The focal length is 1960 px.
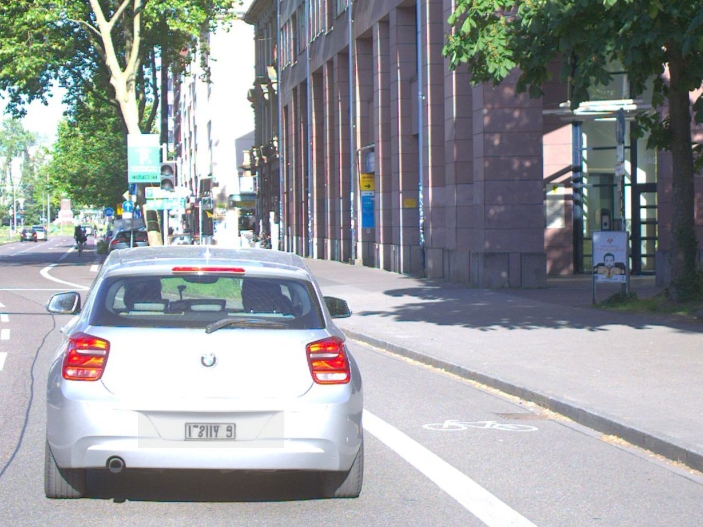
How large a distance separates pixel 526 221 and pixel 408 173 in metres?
17.0

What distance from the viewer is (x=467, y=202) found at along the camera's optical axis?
149ft

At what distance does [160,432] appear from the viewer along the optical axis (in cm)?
991

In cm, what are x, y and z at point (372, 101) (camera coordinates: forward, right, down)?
(6367, 67, -524)

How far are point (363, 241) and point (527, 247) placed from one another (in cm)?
2809

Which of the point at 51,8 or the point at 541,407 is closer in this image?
the point at 541,407

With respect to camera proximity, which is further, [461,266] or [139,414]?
[461,266]

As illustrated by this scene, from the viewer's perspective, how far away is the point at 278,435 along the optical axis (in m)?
9.95

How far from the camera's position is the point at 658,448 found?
45.7 ft

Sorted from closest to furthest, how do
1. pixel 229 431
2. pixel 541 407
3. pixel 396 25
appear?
pixel 229 431, pixel 541 407, pixel 396 25

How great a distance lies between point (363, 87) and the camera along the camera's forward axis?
68.9 m

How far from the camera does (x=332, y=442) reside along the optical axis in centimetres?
1006

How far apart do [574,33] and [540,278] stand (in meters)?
13.4

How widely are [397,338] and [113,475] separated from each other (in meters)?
16.0

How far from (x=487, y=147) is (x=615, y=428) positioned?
98.0ft

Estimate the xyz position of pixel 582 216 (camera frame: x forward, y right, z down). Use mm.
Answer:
(48356, 5668, -1156)

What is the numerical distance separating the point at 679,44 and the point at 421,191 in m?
27.2

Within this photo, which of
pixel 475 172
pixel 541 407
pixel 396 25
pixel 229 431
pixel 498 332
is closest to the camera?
pixel 229 431

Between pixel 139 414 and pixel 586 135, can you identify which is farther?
pixel 586 135

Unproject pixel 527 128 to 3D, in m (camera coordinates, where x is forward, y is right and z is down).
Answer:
(40.97, 3.67, -2.81)

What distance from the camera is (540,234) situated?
41.1m

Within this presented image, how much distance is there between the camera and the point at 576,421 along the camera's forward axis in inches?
634

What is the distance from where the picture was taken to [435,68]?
178 feet
